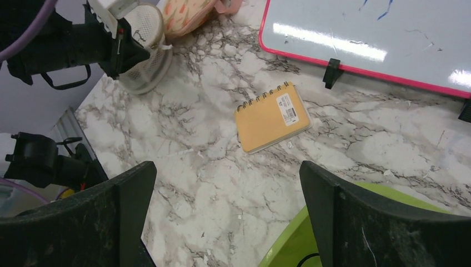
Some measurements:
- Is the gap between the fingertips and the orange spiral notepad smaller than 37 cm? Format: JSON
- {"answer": true}
